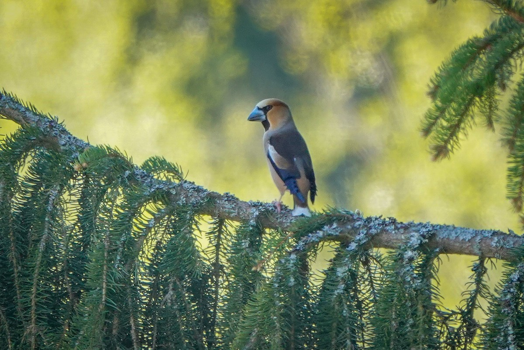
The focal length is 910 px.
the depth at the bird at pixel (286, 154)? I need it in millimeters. 1167 mm
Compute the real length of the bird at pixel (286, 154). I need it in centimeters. 16.0 cm
